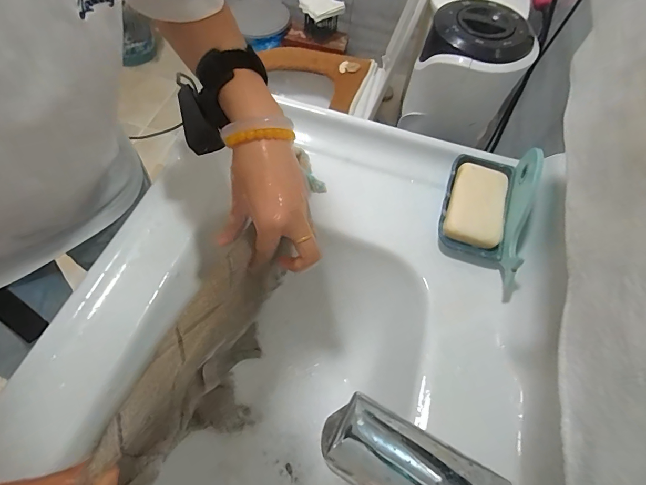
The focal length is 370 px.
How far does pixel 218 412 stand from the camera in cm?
42.0

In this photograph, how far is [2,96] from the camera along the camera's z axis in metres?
0.219

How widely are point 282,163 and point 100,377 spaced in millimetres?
266

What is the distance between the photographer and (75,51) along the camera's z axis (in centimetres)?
23.6

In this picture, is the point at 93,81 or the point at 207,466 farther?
the point at 207,466

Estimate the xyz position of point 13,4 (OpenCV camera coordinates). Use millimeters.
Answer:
(-166, -127, 191)

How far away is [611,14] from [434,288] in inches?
10.94

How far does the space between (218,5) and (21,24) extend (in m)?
0.175

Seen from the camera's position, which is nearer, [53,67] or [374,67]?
[53,67]

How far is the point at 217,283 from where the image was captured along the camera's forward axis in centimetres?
31.3

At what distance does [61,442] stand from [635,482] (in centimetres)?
39.1

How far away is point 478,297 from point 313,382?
0.223 meters

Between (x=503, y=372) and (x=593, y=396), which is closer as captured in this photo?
(x=593, y=396)

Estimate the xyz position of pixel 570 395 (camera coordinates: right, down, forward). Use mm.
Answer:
(133, 82, 200)

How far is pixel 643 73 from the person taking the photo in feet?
0.721

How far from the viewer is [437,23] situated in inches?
17.84

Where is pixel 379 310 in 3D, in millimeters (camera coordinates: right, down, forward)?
(68, 82, 443)

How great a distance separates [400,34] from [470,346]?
1014mm

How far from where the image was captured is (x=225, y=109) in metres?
0.325

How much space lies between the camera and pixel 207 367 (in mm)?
410

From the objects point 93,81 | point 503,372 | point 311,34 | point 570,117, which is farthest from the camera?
point 311,34

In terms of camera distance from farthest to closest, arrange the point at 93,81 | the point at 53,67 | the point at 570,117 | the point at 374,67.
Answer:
the point at 374,67 > the point at 570,117 > the point at 93,81 > the point at 53,67

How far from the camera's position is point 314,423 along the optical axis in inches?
17.25
